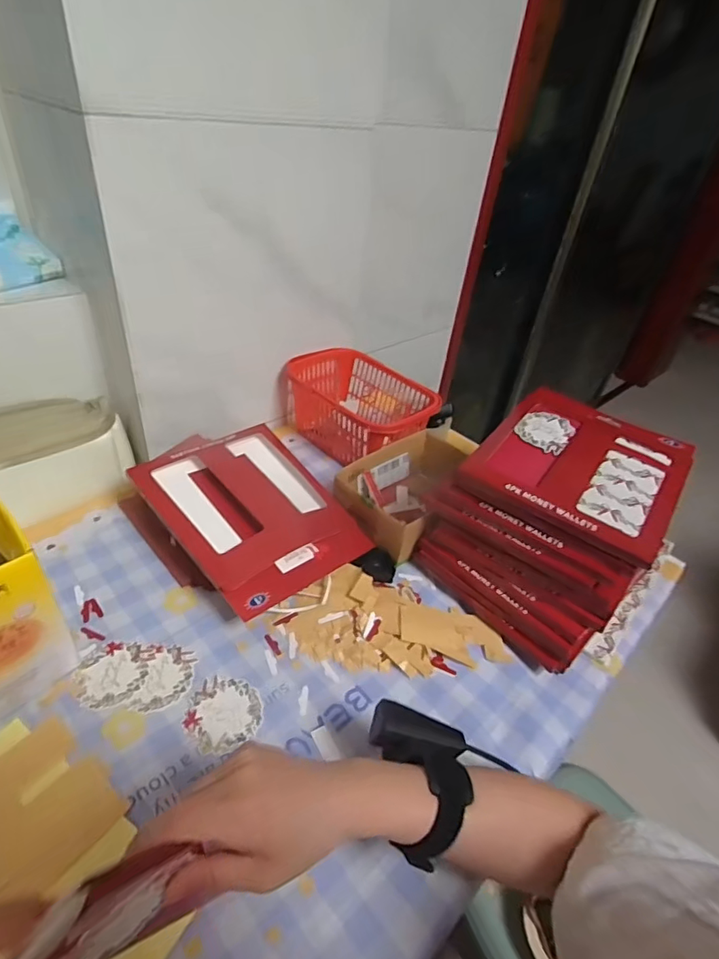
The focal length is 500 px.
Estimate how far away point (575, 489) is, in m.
0.54
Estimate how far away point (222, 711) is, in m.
0.46
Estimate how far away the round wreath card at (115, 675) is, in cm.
47.5
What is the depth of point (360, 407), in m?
0.73
